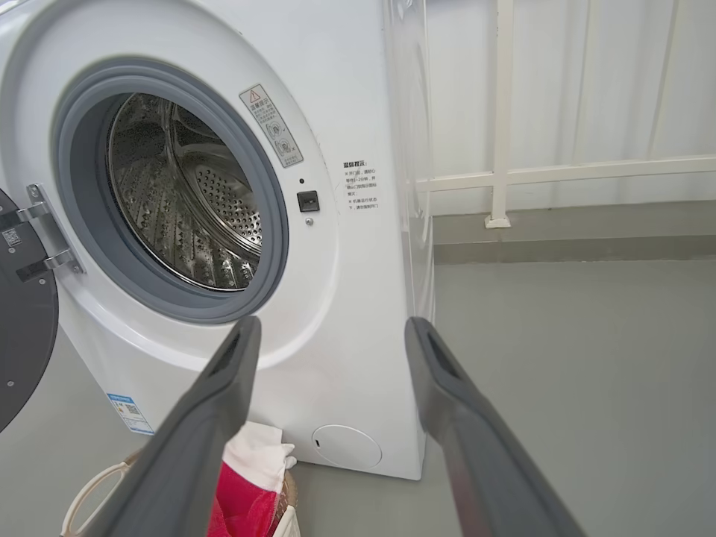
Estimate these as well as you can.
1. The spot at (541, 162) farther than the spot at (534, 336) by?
264 mm
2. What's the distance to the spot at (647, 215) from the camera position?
1059 mm
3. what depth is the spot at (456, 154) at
1074 mm
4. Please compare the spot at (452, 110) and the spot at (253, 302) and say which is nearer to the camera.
the spot at (253, 302)
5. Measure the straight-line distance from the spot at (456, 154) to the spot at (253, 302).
838 mm
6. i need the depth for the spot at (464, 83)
984 mm
